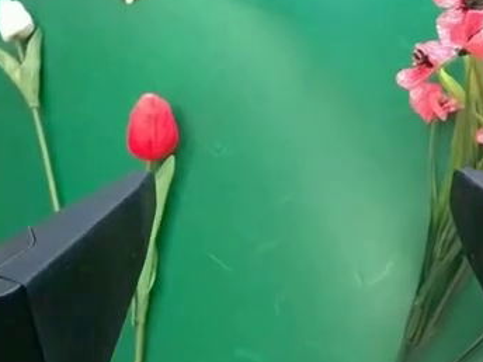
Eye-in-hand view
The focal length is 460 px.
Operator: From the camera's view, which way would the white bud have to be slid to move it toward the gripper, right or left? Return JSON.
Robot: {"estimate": "right"}
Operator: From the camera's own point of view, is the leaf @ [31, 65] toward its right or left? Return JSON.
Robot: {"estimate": "left"}
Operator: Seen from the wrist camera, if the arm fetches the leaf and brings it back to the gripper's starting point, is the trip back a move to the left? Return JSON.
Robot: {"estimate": "no"}
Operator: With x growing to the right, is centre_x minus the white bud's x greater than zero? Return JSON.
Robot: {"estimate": "yes"}
